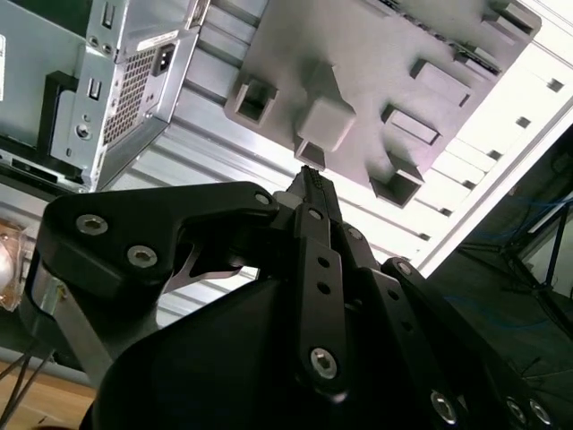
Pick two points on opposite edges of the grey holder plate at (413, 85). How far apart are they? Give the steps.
Real size: about 21.6 cm
Opposite edges: (262, 19), (474, 108)
Size in the image = sqrt((474 - 262)^2 + (108 - 19)^2) = 230 px
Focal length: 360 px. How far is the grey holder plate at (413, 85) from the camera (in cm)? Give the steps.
Depth = focal length * real size / size in the image = 360 * 21.6 / 230 = 33.8 cm
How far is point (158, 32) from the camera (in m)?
0.213
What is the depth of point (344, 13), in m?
0.302
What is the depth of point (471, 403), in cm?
8.5
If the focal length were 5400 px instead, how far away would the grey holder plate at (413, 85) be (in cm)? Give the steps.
Depth = focal length * real size / size in the image = 5400 * 21.6 / 230 = 507.1 cm
